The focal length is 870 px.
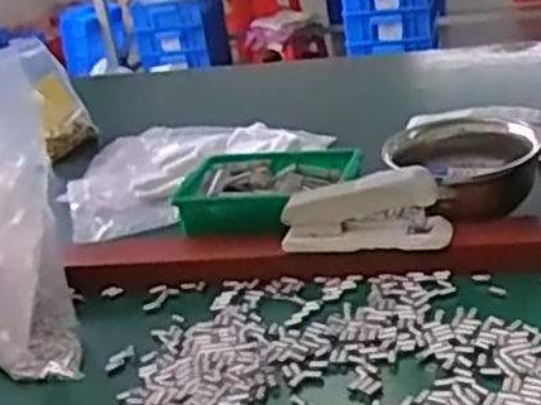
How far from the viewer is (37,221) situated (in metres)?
0.60

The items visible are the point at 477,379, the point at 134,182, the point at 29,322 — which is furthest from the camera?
the point at 134,182

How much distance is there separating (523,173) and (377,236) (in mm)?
126

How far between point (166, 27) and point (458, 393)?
8.234ft

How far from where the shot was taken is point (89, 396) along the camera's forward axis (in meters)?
0.59

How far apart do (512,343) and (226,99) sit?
30.20 inches

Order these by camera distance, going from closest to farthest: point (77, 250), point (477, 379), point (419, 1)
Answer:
point (477, 379) < point (77, 250) < point (419, 1)

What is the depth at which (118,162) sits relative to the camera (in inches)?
36.26

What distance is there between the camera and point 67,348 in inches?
24.83

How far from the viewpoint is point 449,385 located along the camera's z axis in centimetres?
51.1

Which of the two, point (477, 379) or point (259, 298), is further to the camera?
point (259, 298)

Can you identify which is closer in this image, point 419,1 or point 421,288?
point 421,288

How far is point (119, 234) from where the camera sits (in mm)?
808

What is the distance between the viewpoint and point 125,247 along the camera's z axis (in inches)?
29.96

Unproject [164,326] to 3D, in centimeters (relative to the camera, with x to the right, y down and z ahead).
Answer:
(-7.5, 8.9, 63.7)

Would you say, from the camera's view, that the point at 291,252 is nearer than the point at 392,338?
No

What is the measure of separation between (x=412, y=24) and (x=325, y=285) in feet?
6.84

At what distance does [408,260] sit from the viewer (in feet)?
2.08

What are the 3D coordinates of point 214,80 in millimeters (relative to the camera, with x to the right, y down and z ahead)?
(-75, -165, 1197)

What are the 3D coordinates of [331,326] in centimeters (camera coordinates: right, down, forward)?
(4.2, 8.4, 59.1)

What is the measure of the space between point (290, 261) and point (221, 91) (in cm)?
59.7

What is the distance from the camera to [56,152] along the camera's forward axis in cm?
96.1

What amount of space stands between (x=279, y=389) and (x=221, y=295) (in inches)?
4.89
